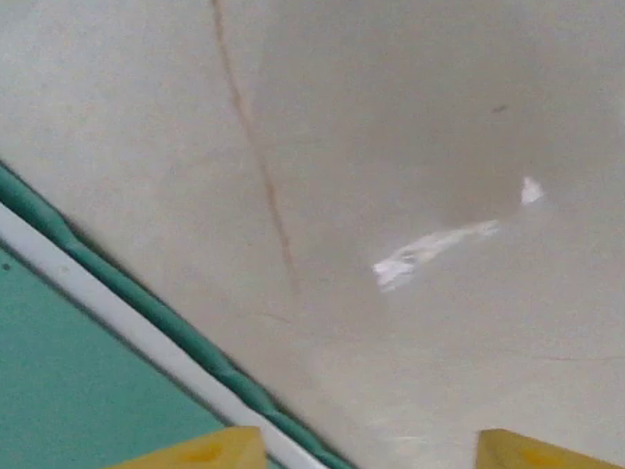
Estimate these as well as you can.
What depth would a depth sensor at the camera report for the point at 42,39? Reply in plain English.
The distance between the lens and the point at 42,39 is 10.2 cm.

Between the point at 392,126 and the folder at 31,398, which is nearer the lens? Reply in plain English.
From the camera's viewpoint, the closer of the folder at 31,398 and the point at 392,126 is the point at 392,126.

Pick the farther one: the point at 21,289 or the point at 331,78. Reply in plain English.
Between the point at 331,78 and the point at 21,289, the one that lies farther from the camera is the point at 21,289.

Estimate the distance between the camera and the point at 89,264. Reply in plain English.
Along the camera's viewing axis, the point at 89,264 is 12.7 cm out.

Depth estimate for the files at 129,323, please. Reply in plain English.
The image puts the files at 129,323 at a depth of 13.4 cm.

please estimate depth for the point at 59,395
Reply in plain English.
The point at 59,395 appears at a camera distance of 15.1 cm.

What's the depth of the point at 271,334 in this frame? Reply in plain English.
The camera sees the point at 271,334 at a depth of 13.2 cm.

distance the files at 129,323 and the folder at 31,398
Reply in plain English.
The straight-line distance between the files at 129,323 and the folder at 31,398 is 4.4 cm.

